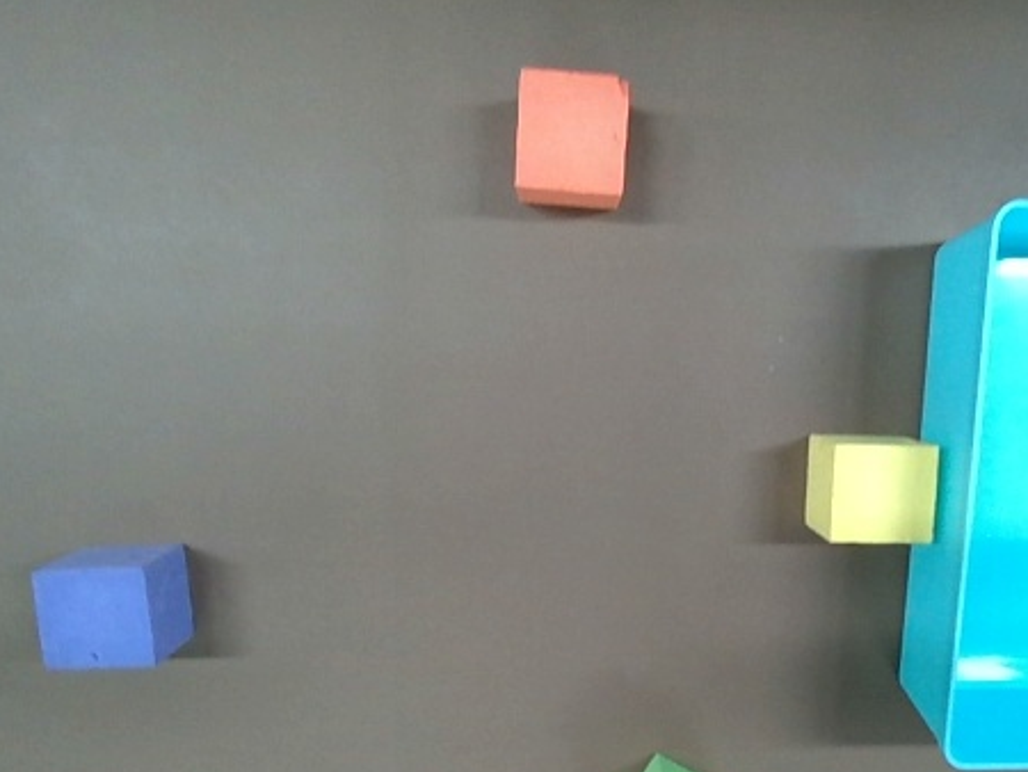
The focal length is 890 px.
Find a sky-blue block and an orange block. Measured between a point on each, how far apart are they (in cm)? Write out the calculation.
Sky-blue block: pixel (115, 608), depth ≈ 50.2 cm
Orange block: pixel (572, 113), depth ≈ 47.4 cm
Difference across the image ≈ 37.8 cm
Depth difference = 50.2 - 47.4 = 2.8 cm
Straight-line distance = √(difference across the image² + depth difference²) = √(37.8² + 2.8²) = 37.9 cm
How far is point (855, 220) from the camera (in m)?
0.553
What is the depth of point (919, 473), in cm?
52.4
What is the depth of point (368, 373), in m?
0.548
